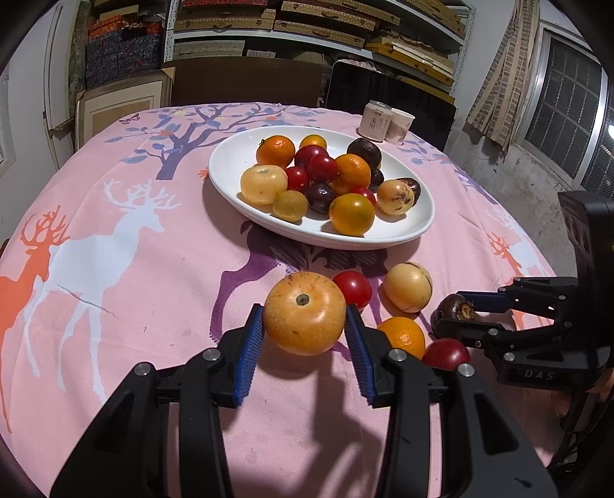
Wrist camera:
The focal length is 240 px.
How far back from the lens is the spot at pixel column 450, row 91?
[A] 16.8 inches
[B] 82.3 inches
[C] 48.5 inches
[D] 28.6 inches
C

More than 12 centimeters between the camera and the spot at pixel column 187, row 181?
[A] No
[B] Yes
B

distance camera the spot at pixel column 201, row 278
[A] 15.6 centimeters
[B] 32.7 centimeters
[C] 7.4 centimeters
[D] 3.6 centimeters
A

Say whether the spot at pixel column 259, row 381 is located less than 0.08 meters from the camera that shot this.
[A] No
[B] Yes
A

